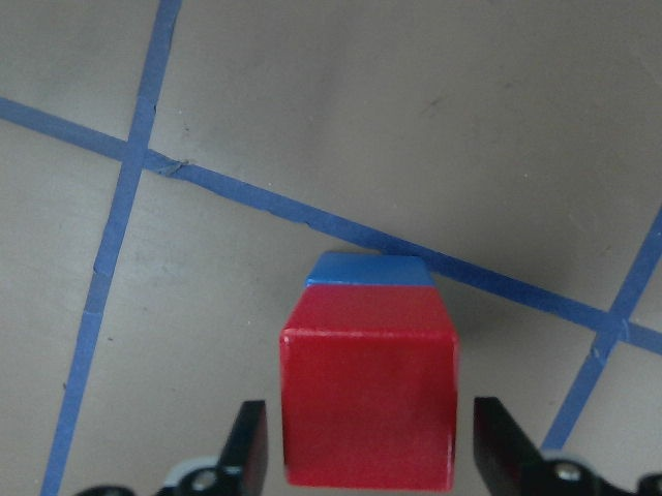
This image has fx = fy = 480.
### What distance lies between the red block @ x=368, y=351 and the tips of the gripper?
roughly 0.040 m

